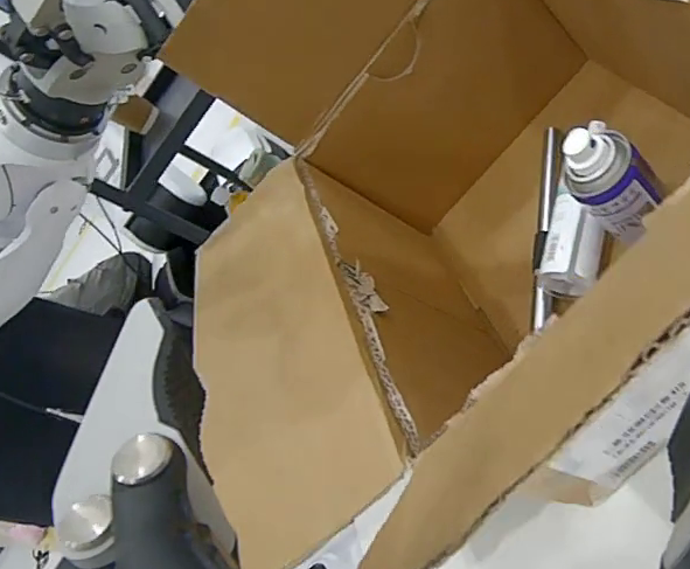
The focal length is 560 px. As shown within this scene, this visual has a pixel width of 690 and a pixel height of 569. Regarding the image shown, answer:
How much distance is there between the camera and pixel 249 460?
323mm

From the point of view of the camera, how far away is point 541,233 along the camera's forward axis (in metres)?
0.404

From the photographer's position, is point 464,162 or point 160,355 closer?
point 160,355

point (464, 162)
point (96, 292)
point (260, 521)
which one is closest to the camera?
point (260, 521)

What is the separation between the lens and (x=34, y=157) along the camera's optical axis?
0.472 metres

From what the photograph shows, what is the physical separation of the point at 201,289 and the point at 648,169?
33.0 centimetres

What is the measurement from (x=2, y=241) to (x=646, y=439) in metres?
0.513

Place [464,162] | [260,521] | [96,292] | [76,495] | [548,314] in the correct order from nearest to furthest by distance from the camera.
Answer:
[76,495], [260,521], [548,314], [464,162], [96,292]

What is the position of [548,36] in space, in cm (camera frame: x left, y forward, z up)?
(-16.8, 44.6, 20.8)

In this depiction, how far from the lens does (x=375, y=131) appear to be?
47.4cm

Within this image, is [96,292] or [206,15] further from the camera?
[96,292]

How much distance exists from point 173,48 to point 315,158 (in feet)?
0.426

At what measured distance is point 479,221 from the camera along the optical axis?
0.501 metres

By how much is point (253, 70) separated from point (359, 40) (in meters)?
0.081

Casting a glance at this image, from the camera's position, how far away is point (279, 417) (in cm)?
32.0

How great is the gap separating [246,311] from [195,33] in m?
0.197

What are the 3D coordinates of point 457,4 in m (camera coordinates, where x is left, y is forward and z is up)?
(-0.082, 0.418, 0.215)

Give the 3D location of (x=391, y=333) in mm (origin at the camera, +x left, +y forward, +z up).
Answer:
(-26, 330, -31)

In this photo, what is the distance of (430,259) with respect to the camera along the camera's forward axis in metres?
0.486

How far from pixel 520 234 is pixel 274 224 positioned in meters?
0.194

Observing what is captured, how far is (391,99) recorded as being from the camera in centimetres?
46.0

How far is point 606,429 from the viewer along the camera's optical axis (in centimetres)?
27.4

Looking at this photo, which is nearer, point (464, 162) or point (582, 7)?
point (582, 7)
